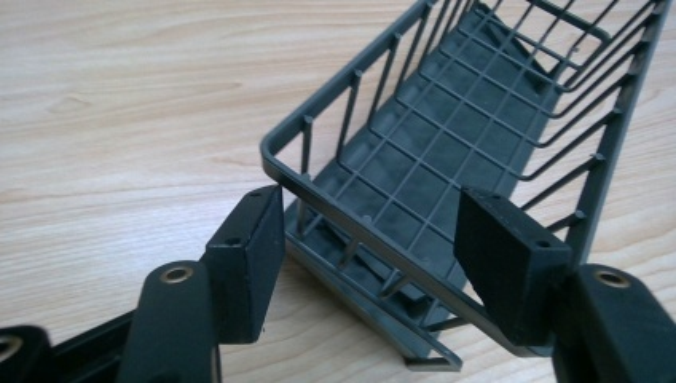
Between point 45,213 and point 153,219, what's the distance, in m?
0.053 m

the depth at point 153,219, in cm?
18.5 cm

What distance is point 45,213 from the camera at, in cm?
17.8 cm

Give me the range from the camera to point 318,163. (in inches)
8.6 in

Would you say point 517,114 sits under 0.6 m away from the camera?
yes

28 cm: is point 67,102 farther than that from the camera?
no

